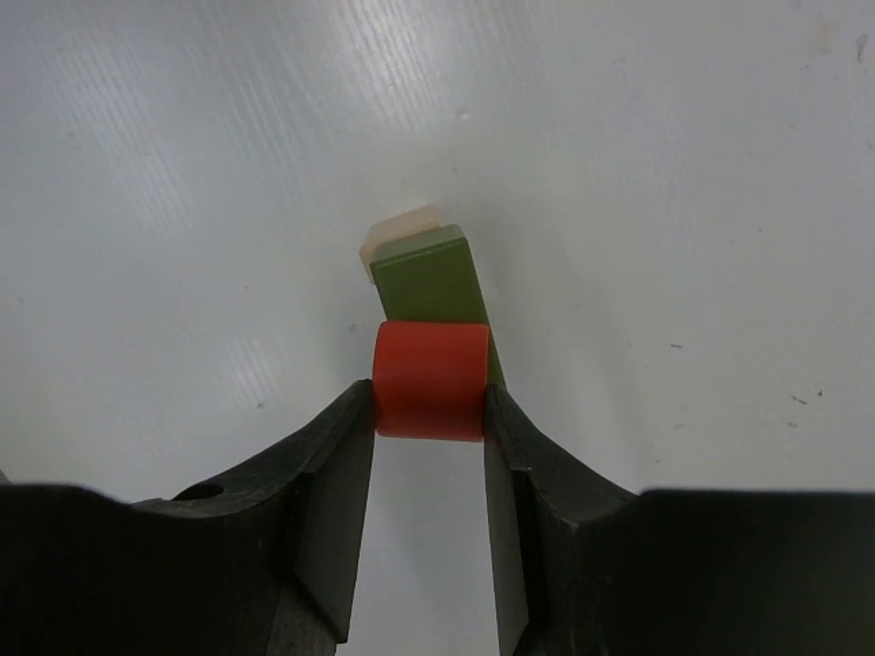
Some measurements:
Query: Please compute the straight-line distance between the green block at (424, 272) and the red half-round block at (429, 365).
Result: 2.8 cm
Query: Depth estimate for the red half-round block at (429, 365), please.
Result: 15.6 cm
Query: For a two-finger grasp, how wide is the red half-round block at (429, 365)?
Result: 3.3 cm
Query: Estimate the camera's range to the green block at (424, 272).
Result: 16.0 cm
